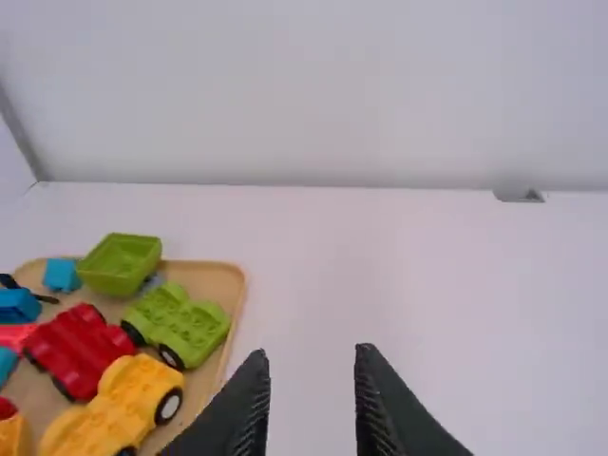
Input: Find the left/right offset of the green car at (181,324) relative to the tips of the gripper. Report lengths in millimeters.
Output: 119 mm to the left
Input: Find the left/right offset of the red car at (81,356) relative to the tips of the gripper. Report lengths in millimeters.
Output: 194 mm to the left
Input: Find the left/right offset of the tray at (214,275) relative to the tips of the gripper. Report lengths in millimeters.
Output: 110 mm to the left
